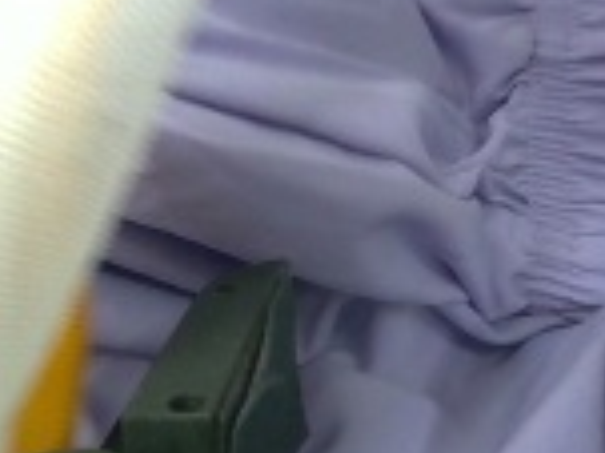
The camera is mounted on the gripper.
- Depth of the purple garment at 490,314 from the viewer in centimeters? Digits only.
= 16.7
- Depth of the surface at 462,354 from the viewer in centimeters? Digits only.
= 16.8
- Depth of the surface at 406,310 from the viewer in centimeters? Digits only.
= 17.2
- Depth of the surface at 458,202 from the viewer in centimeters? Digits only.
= 17.0
